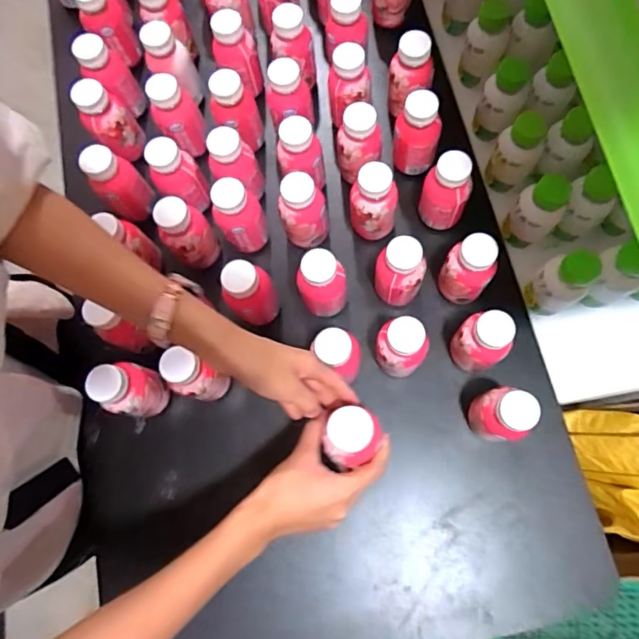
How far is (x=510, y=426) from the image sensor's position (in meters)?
0.509

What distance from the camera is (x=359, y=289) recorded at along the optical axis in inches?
27.30

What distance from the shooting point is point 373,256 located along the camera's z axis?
2.275 feet

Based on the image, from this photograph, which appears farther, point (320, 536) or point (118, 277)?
point (320, 536)

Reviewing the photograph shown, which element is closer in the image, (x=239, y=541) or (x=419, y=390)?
(x=239, y=541)

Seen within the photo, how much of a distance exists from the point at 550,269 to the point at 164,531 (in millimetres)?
583

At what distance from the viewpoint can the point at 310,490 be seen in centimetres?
47.1

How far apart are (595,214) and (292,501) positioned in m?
0.496

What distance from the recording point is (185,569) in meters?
0.429

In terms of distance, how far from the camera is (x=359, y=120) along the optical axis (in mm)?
607

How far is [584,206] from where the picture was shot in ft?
2.005

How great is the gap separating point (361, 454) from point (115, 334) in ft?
1.058

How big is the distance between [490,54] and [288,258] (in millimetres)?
404

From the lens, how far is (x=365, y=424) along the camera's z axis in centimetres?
45.7

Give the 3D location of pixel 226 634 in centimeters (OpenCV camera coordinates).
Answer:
(-11.0, 37.5, 61.6)

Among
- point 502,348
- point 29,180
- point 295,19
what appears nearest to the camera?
point 29,180

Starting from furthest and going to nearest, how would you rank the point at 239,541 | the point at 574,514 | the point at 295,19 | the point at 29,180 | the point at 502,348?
the point at 295,19
the point at 574,514
the point at 502,348
the point at 239,541
the point at 29,180

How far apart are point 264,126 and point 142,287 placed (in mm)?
414

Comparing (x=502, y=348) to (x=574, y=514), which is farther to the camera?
(x=574, y=514)

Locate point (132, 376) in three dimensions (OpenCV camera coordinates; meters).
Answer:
(-0.209, 0.063, 0.578)

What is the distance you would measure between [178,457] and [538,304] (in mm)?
510

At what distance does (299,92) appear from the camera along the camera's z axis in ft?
2.177

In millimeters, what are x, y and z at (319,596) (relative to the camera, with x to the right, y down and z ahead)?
(1, 330, 612)
